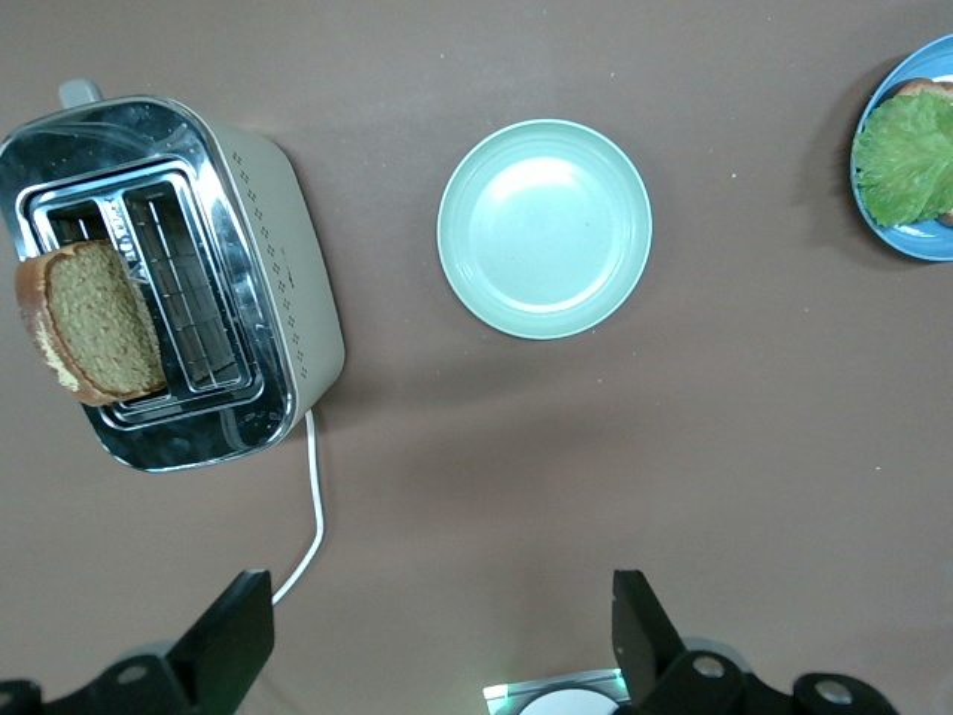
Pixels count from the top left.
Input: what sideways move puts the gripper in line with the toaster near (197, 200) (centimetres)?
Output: 18 left
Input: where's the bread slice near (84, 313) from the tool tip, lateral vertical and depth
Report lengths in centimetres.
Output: 24 left / 8 up / 21 forward
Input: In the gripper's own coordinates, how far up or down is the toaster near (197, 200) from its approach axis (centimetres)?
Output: 15 up
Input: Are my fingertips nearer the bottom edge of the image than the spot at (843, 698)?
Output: no
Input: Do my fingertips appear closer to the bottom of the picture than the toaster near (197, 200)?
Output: yes
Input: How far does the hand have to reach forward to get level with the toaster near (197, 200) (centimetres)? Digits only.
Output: 22
